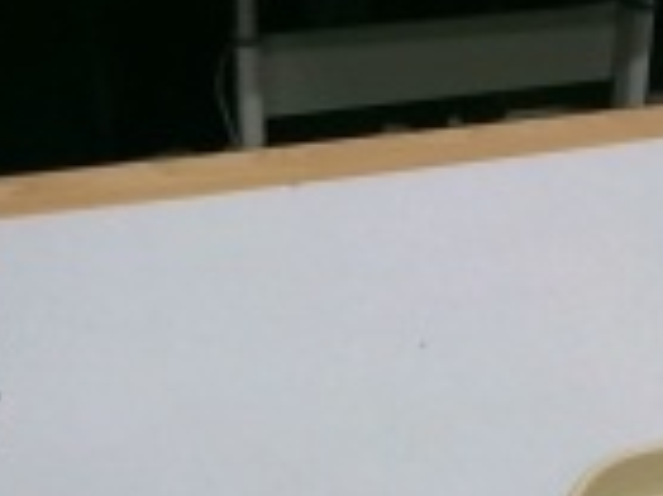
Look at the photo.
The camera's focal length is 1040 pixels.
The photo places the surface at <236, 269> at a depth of 40 centimetres.
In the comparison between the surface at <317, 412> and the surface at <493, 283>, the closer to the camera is the surface at <317, 412>.
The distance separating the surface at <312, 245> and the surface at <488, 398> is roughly 12 centimetres.
